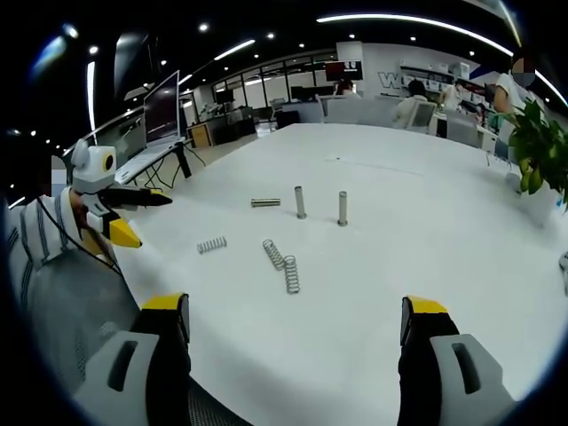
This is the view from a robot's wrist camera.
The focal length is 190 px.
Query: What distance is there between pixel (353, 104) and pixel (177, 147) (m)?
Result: Just about 1.110 m.
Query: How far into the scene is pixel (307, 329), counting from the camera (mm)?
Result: Pixel (307, 329) sits about 174 mm away.
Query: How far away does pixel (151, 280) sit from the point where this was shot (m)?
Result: I'd estimate 0.245 m.
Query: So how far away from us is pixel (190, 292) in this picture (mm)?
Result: It's about 226 mm away.
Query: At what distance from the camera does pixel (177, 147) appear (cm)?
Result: Depth: 49.3 cm.
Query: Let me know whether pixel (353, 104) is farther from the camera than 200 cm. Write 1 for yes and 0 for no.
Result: 0
